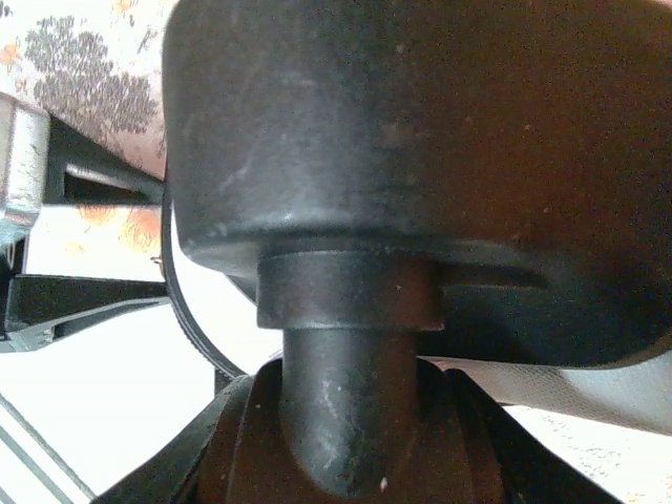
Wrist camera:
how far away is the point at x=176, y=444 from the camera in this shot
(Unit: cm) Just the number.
6.5

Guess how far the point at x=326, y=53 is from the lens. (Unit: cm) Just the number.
5.1

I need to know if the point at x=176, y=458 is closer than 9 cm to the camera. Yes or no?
Yes

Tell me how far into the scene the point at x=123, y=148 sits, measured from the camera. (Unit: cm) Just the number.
32.5

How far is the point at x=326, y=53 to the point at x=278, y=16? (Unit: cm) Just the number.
0.8

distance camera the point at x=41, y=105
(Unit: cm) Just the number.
32.3

